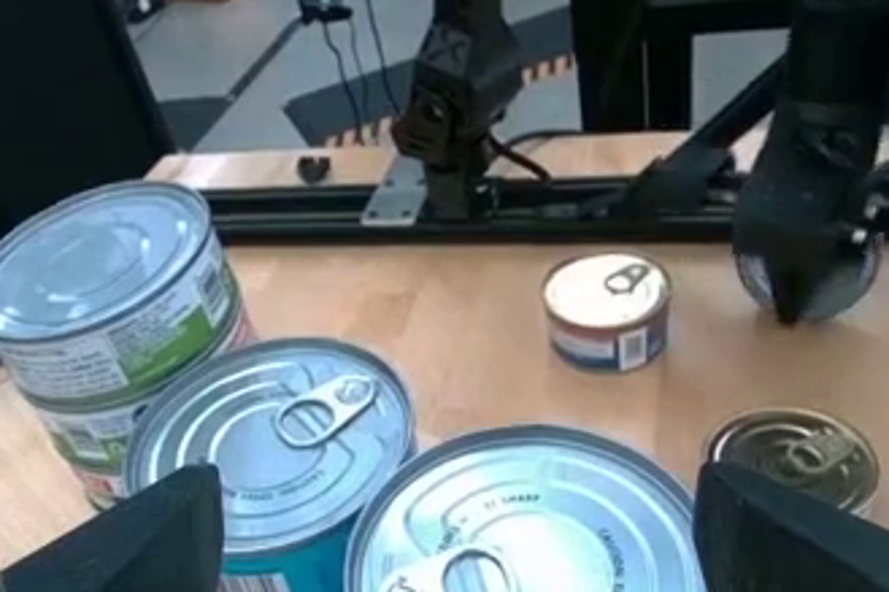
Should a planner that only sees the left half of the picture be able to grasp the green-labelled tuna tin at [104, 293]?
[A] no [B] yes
B
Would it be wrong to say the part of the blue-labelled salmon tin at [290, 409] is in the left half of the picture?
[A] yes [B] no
B
